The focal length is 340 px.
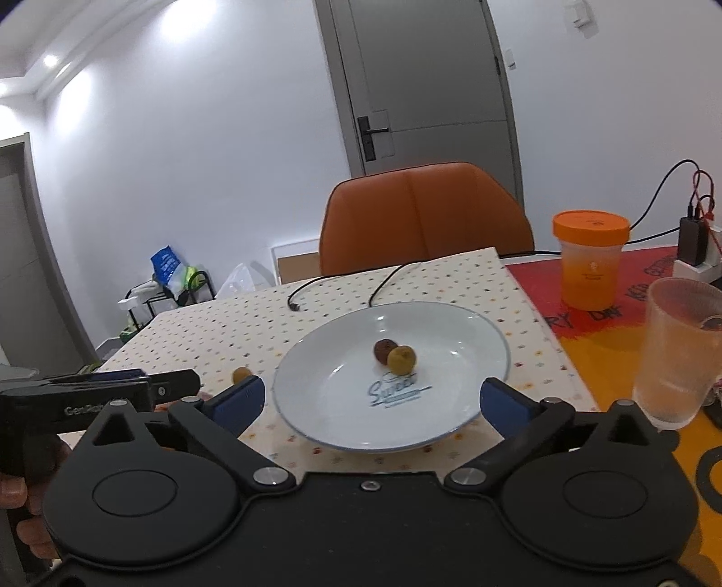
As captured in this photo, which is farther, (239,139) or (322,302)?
(239,139)

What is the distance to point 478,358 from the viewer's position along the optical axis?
291 millimetres

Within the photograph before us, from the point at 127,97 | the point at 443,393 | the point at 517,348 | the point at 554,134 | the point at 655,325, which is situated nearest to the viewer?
the point at 655,325

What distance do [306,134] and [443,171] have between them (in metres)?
1.120

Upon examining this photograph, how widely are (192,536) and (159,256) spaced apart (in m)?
2.094

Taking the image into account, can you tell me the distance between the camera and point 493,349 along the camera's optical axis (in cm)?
27.7

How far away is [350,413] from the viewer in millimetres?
282

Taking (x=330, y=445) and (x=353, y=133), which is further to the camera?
(x=353, y=133)

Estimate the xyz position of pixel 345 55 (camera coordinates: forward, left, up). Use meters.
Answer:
(1.377, 0.129, 1.225)

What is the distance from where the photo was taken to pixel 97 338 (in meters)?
2.187

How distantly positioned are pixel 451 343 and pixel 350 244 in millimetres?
403

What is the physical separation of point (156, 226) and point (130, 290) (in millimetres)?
475

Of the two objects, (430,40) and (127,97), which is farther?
(127,97)

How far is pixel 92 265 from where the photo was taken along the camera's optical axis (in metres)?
1.968

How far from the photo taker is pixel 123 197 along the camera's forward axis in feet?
5.700

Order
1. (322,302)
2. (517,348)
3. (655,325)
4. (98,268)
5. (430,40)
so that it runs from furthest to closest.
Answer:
(98,268) > (430,40) > (322,302) > (517,348) > (655,325)

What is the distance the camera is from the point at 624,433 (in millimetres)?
66

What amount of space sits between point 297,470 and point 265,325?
0.281 metres

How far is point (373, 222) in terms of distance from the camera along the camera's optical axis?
0.708m

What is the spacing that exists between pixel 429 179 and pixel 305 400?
0.614m

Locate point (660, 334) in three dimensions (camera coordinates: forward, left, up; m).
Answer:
(0.165, -0.196, -0.024)

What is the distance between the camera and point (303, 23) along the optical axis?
130.4 centimetres

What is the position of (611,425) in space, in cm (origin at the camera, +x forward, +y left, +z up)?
(6.5, -6.1, -3.2)
